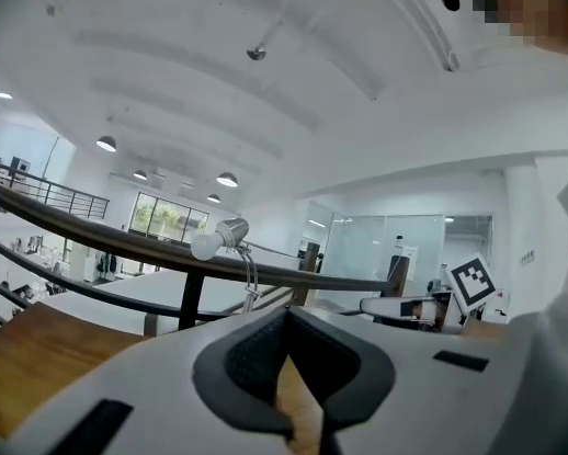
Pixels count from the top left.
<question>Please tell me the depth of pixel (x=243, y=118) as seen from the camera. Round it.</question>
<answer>3.1m</answer>
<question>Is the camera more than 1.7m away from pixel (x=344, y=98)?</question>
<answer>yes</answer>
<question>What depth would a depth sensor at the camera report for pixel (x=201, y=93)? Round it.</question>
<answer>2.6m</answer>
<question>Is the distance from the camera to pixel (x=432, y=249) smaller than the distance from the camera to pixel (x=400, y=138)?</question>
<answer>no</answer>
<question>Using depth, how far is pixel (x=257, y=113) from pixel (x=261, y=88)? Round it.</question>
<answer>0.6m</answer>
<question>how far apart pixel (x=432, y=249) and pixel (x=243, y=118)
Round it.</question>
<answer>4.6m</answer>
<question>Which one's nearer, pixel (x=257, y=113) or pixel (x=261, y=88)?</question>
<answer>pixel (x=261, y=88)</answer>
